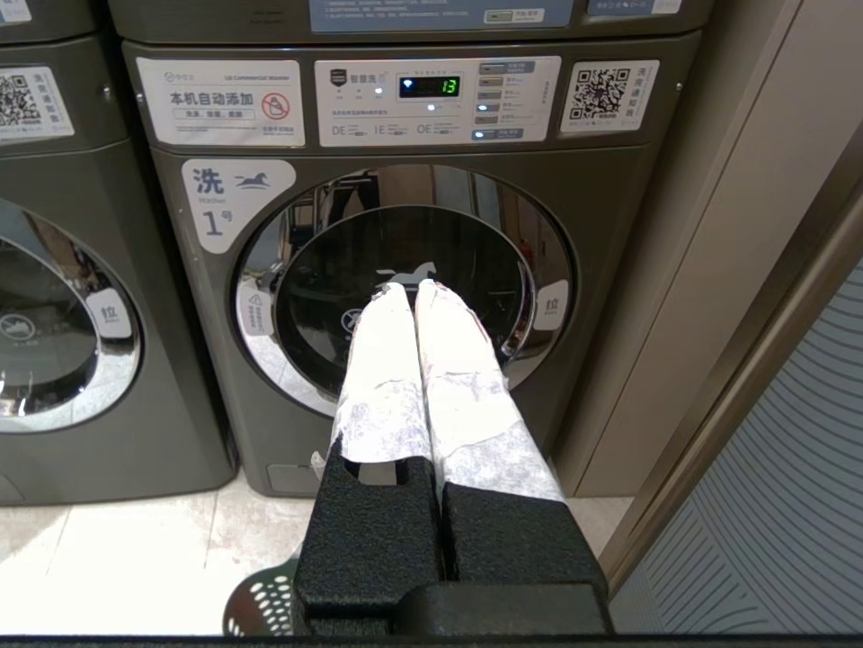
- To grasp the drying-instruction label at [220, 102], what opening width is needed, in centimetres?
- About 10.1 centimetres across.
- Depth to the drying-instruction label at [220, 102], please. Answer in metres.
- I'd say 0.694 metres.
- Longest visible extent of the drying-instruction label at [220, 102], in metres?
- My estimate is 0.187 metres.
